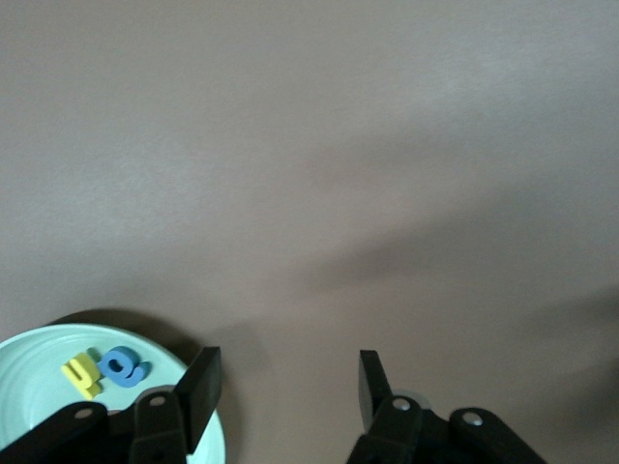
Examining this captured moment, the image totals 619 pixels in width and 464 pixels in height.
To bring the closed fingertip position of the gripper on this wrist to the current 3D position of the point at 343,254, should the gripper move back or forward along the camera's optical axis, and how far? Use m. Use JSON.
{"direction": "forward", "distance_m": 0.113}

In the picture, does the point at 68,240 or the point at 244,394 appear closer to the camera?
the point at 68,240

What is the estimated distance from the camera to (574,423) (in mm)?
307

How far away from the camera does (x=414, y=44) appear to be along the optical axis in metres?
0.252

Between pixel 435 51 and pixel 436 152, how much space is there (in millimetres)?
67

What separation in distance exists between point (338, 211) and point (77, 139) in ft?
0.621

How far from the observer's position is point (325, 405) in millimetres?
298

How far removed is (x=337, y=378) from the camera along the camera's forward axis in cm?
29.4

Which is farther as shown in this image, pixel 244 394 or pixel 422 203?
pixel 244 394

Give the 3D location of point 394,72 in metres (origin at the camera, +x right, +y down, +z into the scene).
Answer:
(0.056, -0.112, 0.255)

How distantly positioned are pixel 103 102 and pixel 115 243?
98 mm

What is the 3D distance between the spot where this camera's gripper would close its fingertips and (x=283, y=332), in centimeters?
12.4

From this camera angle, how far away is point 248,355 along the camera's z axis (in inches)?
11.40

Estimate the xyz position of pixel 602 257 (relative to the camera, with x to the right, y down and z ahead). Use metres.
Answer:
(0.220, 0.016, 0.283)

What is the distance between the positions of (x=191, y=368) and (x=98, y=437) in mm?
40

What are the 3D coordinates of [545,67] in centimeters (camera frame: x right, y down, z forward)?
(16.2, -11.7, 25.7)

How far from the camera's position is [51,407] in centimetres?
29.1

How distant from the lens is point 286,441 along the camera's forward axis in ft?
0.994

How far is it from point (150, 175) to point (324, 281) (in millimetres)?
147

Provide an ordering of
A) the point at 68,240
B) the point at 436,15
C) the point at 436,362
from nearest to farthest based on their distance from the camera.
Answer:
the point at 436,15, the point at 68,240, the point at 436,362

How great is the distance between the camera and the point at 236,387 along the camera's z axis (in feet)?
0.964

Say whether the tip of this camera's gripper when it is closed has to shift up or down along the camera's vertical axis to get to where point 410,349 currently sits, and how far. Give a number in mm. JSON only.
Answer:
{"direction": "down", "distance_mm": 26}

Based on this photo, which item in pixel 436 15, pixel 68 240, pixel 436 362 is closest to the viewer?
pixel 436 15

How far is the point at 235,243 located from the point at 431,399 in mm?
200

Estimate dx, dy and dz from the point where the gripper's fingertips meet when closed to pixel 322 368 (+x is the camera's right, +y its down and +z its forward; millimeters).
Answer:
(18, 42, 129)

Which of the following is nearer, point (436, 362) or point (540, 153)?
point (540, 153)

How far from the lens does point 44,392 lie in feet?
0.947
